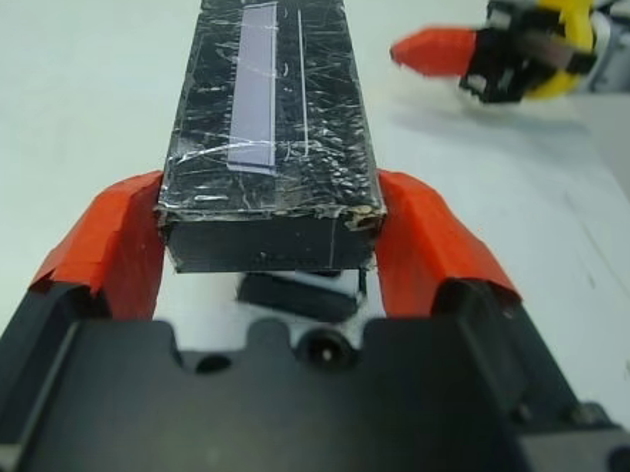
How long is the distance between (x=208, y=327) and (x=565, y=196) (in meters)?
0.272

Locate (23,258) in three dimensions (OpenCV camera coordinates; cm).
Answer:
(-11.7, 0.9, 16.1)

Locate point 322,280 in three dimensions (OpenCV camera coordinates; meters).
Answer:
(0.003, 0.017, 0.169)

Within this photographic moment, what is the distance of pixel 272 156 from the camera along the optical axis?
4.37 inches

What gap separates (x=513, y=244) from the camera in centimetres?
26.5

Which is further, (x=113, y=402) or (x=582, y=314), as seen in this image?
(x=582, y=314)

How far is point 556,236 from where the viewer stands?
28.4 centimetres

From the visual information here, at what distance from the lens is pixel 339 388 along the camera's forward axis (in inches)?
2.06

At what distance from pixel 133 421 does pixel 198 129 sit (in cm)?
8.6

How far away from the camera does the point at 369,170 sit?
0.110m

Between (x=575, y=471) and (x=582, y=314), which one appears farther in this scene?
(x=582, y=314)

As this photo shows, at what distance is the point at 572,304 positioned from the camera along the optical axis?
245mm

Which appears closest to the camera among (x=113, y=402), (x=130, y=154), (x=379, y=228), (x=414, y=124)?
(x=113, y=402)

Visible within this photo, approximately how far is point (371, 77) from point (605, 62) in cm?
15.8

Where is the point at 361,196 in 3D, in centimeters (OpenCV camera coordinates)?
(1.1, -1.0, 10.5)

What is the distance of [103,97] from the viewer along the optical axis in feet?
0.790

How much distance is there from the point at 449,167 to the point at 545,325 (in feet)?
0.394

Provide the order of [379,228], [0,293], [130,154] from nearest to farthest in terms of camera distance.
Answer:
[379,228] < [0,293] < [130,154]

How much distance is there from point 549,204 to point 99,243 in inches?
11.94

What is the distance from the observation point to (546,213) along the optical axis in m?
0.298

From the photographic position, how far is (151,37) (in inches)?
11.89
